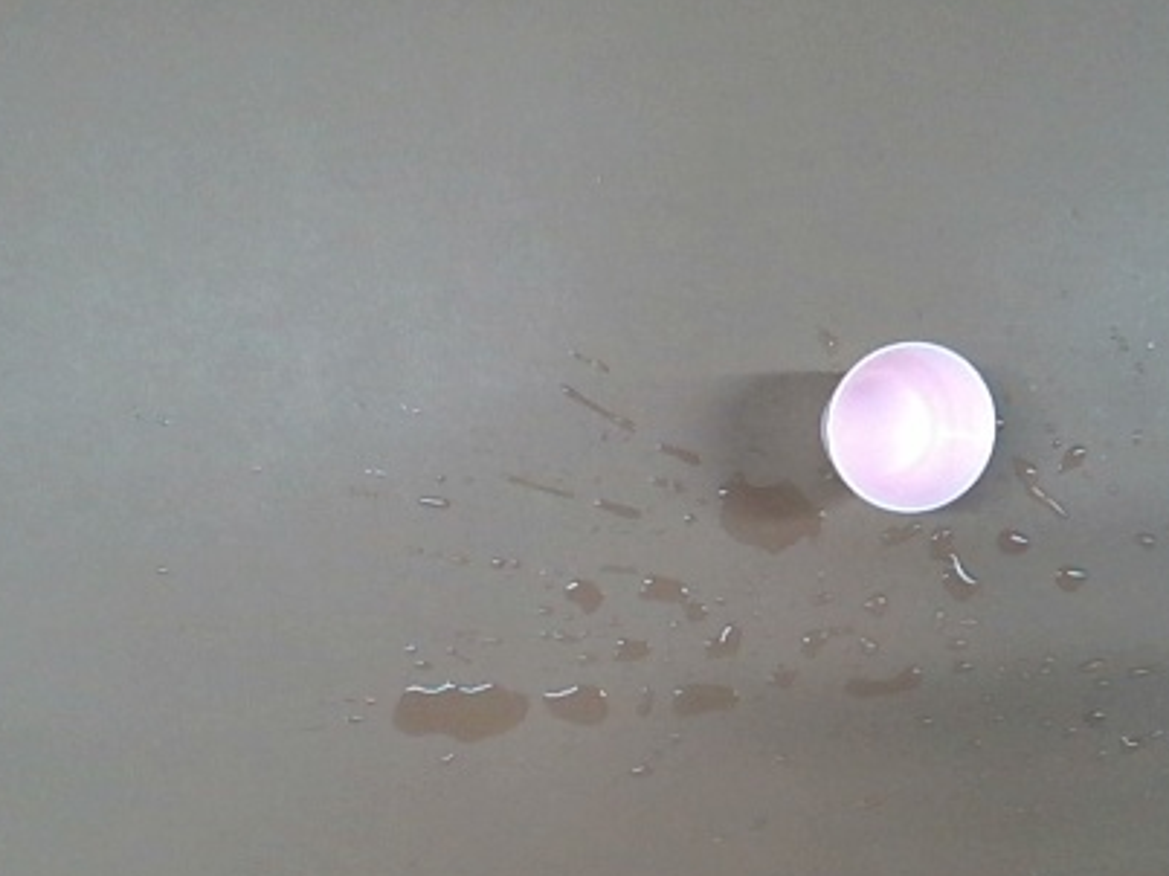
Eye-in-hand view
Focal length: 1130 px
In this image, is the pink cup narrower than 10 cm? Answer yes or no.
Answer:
Yes.
